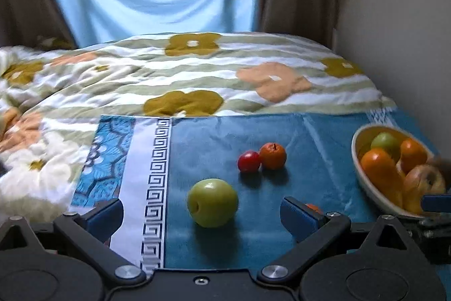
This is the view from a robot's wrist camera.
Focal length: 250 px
the green apple at pixel 212,200 vs the green fruit at pixel 385,140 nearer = green apple
camera depth of the flowered quilt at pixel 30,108 (inches) = 32.3
width of the green apple at pixel 212,200 in scene (inches) = 2.1
